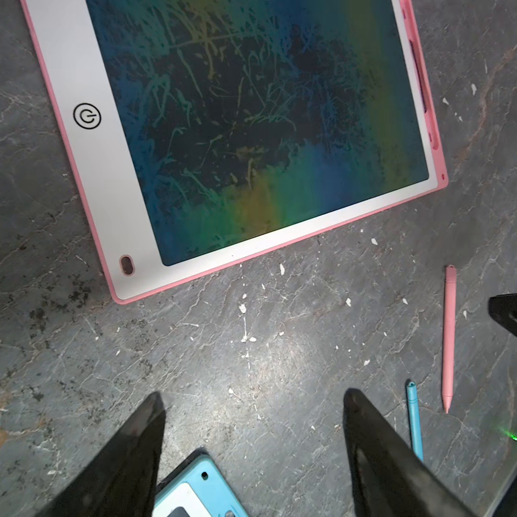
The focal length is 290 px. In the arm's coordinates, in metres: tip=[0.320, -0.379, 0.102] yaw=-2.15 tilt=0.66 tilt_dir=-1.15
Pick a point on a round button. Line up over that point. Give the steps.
Round button: at (87, 115)
Going straight down, the gripper lands at: (199, 351)
Error right in the picture ≈ -0.061 m
Error up in the picture ≈ 0.121 m
Picture right, in the arm's axes = (cos(yaw), sin(yaw)) = (cos(-2.15), sin(-2.15)) = (-0.547, -0.837)
Picture up, in the arm's axes = (-sin(yaw), cos(yaw)) = (0.837, -0.547)
Move = error right × picture right + error up × picture up = -0.061 × (-0.547, -0.837) + 0.121 × (0.837, -0.547) = (0.135, -0.015) m
New position = tip + move = (0.320, -0.379) + (0.135, -0.015) = (0.455, -0.394) m
Distance to move = √(0.135² + (-0.015)²) = 0.136 m
Already lined up (within 0.02 m)? 0.136 ≥ 0.02, so no
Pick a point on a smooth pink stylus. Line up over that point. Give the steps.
Smooth pink stylus: at (449, 327)
Going straight down, the gripper lands at: (199, 351)
Error right in the picture ≈ 0.223 m
Error up in the picture ≈ -0.003 m
Picture right, in the arm's axes = (cos(yaw), sin(yaw)) = (cos(-2.15), sin(-2.15)) = (-0.547, -0.837)
Picture up, in the arm's axes = (-sin(yaw), cos(yaw)) = (0.837, -0.547)
Move = error right × picture right + error up × picture up = 0.223 × (-0.547, -0.837) + (-0.003) × (0.837, -0.547) = (-0.124, -0.185) m
New position = tip + move = (0.320, -0.379) + (-0.124, -0.185) = (0.196, -0.564) m
Distance to move = √((-0.124)² + (-0.185)²) = 0.223 m
Already lined up (within 0.02 m)? 0.223 ≥ 0.02, so no
